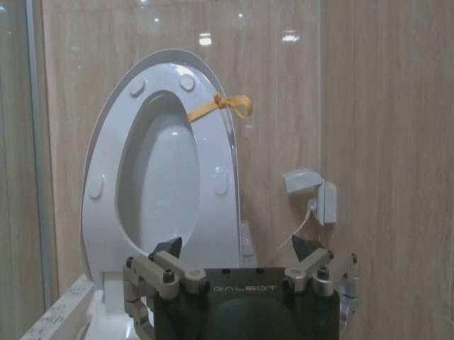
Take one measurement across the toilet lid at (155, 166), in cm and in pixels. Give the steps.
Physical span ~ 34.0 cm
Edge pixels: (85, 170), (235, 163)
Span in the image = sqrt((235 - 85)**2 + (170 - 163)**2) = 150 px
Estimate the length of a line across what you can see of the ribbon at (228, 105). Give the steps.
Physical span ~ 11.8 cm
Edge pixels: (198, 108), (252, 104)
Span in the image = sqrt((252 - 198)**2 + (108 - 104)**2) = 54 px
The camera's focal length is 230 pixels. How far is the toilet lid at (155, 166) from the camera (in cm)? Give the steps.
Depth = focal length * physical span / span in the image = 230 * 34.0 / 150 = 52.1 cm
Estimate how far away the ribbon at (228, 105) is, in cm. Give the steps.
Depth = focal length * physical span / span in the image = 230 * 11.8 / 54 = 50.3 cm
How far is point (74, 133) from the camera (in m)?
0.880
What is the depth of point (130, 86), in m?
0.541
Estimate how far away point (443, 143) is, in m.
0.322
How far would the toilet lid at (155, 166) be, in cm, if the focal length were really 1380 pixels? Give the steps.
Depth = focal length * physical span / span in the image = 1380 * 34.0 / 150 = 312.8 cm
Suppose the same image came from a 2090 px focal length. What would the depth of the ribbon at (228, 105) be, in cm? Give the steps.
Depth = focal length * physical span / span in the image = 2090 * 11.8 / 54 = 456.7 cm
